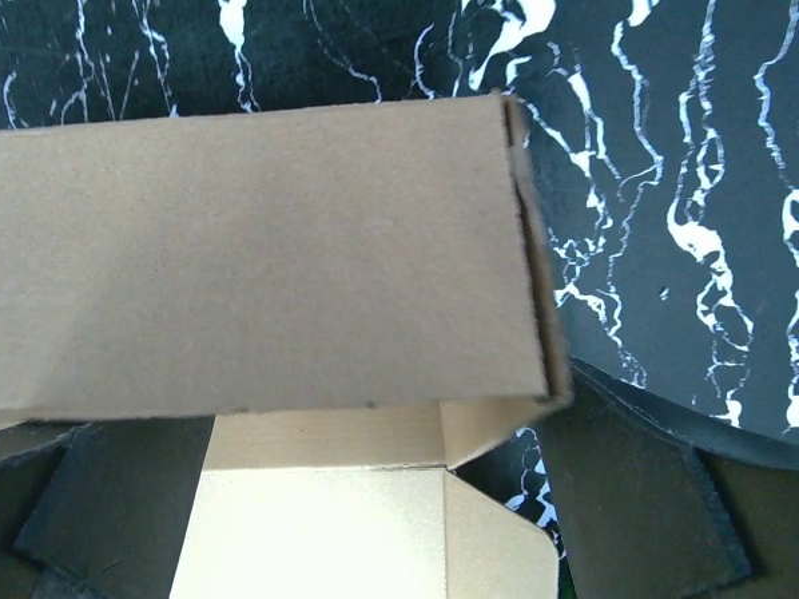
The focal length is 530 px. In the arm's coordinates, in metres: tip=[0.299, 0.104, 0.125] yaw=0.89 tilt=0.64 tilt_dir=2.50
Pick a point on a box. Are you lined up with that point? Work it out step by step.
Box: pixel (325, 278)
Where the gripper would land if lowered straight down: (381, 271)
Gap right in the image ≈ -0.003 m
Gap up in the image ≈ 0.034 m
Image right, in the arm's axes = (cos(yaw), sin(yaw)) = (cos(0.89), sin(0.89)) = (0.629, 0.777)
Image up, in the arm's axes = (-sin(yaw), cos(yaw)) = (-0.777, 0.629)
Move = gap right · image right + gap up · image up = -0.003 · (0.629, 0.777) + 0.034 · (-0.777, 0.629) = (-0.028, 0.019) m
Goal = tip + move = (0.299, 0.104) + (-0.028, 0.019) = (0.271, 0.123) m
Length of the move = √((-0.028)² + 0.019²) = 0.034 m
Lined up (within 0.02 m)? 0.034 ≥ 0.02, so no
